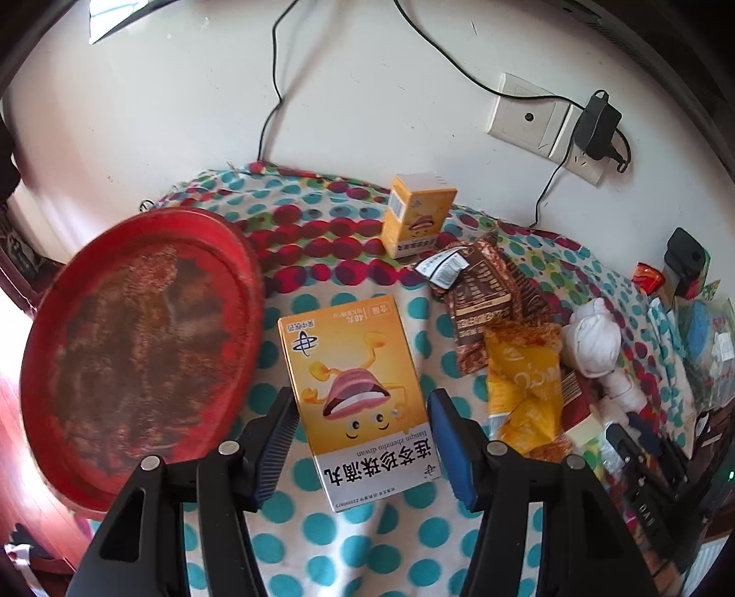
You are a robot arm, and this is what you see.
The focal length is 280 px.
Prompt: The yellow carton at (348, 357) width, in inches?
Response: Roughly 2.0 in.

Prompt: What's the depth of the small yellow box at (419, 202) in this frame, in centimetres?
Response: I'd say 22.4 cm.

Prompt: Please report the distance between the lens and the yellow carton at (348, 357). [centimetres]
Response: Depth: 11.4 cm.

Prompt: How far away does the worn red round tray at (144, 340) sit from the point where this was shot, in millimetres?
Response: About 210 mm.

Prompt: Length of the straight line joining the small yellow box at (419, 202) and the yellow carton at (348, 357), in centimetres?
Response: 16.9 cm or so.

